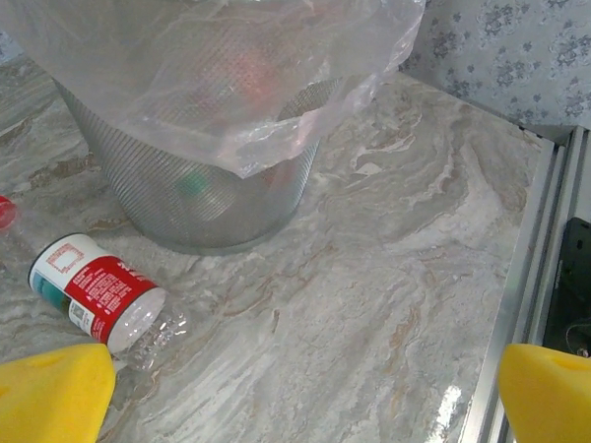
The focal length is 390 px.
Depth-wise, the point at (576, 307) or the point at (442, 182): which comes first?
The point at (576, 307)
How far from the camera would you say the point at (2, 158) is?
Around 43.8 centimeters
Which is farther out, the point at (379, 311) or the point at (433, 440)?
The point at (379, 311)
